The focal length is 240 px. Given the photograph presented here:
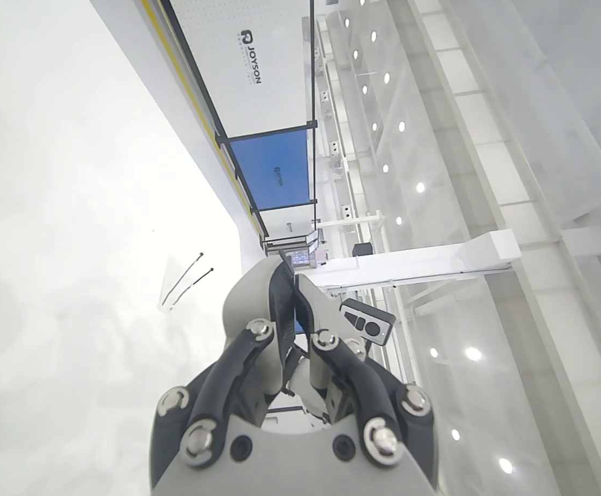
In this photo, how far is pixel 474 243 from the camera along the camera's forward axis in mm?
3314

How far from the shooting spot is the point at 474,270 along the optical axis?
333.1 cm

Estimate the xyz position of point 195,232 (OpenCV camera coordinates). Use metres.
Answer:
(-0.199, -0.027, 0.443)

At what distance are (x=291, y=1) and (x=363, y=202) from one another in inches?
156.08

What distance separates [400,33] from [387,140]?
173.2 cm

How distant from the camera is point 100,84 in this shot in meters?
0.267

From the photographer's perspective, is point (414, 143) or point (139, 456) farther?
point (414, 143)

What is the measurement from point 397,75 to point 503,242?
3576mm

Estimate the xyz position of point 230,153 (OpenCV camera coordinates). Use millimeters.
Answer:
(-613, -804, 2104)

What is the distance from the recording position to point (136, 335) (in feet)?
0.856

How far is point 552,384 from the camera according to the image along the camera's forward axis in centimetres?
286.9

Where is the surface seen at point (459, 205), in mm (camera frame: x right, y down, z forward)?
(2466, -635, 3929)

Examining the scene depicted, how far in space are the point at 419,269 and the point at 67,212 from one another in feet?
12.511

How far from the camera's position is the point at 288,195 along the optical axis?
2.637 meters

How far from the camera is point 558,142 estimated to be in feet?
10.591

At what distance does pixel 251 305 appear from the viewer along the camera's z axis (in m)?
0.099

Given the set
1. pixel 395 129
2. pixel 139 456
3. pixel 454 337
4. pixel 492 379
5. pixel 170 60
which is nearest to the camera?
pixel 139 456

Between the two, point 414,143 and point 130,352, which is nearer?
point 130,352

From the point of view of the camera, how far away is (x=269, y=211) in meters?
2.809

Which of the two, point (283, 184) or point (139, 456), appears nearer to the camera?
point (139, 456)

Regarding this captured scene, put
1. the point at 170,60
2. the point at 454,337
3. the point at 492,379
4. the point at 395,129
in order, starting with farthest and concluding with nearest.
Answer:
the point at 395,129, the point at 454,337, the point at 492,379, the point at 170,60

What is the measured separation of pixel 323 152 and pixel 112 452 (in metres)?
5.420

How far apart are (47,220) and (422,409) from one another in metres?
0.277
